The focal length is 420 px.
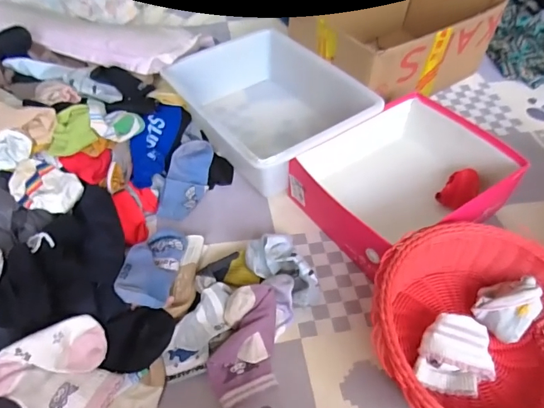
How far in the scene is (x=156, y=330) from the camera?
0.523 metres

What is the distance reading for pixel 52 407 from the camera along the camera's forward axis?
0.479m

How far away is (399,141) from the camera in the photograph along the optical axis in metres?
0.826

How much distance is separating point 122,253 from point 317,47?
53.4 cm

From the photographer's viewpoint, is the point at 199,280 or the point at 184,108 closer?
the point at 199,280

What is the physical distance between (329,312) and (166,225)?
0.296 metres

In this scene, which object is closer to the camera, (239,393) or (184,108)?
(239,393)

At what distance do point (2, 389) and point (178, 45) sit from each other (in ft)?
2.136

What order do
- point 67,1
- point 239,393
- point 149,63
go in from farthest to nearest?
point 67,1 → point 149,63 → point 239,393

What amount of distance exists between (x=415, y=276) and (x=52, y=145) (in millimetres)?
584

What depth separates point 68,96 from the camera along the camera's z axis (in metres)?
0.691

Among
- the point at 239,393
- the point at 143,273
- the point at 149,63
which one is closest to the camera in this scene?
the point at 239,393

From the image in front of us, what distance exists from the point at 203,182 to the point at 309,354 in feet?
1.144

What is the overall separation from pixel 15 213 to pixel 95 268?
146 mm

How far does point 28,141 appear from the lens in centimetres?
63.5

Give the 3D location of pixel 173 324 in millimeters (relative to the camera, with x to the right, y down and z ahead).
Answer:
(-124, 151, 531)

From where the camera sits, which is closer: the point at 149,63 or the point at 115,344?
the point at 115,344

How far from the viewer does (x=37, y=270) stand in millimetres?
534

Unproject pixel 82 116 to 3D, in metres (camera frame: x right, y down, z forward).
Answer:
(-0.298, -0.138, 0.666)

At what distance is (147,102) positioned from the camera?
761 millimetres

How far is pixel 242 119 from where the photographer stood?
34.97 inches

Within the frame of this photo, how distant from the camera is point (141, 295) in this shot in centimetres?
53.8

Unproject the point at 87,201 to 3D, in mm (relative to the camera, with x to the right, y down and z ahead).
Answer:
(-270, -4, 620)
